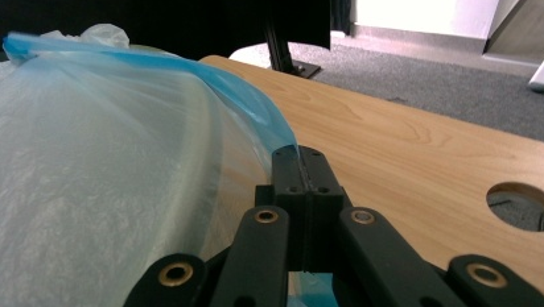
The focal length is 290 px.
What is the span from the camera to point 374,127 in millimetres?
343

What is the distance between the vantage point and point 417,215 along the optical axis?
0.26 metres

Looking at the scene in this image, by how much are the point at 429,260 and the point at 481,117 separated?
3.789ft

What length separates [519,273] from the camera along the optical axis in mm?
207

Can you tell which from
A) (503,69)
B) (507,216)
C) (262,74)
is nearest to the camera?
(507,216)

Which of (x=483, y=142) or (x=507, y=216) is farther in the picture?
(x=483, y=142)

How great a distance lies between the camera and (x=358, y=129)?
34.6cm

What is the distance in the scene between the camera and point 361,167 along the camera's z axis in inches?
12.01

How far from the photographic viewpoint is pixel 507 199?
9.87 inches

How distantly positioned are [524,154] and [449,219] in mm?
108

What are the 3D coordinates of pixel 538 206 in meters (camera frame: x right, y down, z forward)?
(0.225, 0.045, 0.242)

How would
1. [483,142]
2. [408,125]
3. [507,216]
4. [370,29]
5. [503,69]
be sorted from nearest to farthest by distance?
[507,216]
[483,142]
[408,125]
[503,69]
[370,29]

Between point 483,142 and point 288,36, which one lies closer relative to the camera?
point 483,142

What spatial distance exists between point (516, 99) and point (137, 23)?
1522 millimetres

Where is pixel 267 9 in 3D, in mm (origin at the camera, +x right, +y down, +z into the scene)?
(-23, -706, 1404)

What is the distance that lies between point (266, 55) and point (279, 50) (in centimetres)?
29.9

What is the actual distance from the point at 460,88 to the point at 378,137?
1208 mm

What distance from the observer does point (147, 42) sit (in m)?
1.15

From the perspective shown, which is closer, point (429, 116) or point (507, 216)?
point (507, 216)

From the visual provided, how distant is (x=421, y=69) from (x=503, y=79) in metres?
0.34

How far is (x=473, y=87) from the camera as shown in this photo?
4.109 ft

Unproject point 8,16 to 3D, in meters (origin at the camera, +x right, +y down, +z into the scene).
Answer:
(-0.784, -0.409, 0.851)

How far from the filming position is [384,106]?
0.37 meters
